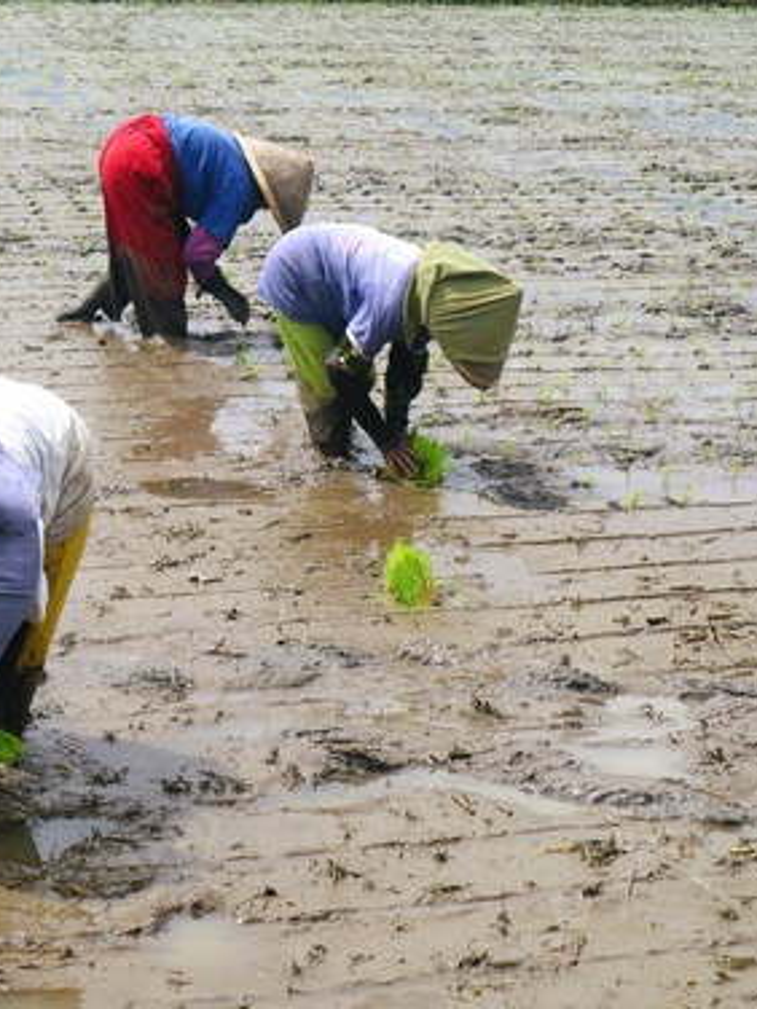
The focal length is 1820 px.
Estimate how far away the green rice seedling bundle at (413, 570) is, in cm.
523.4
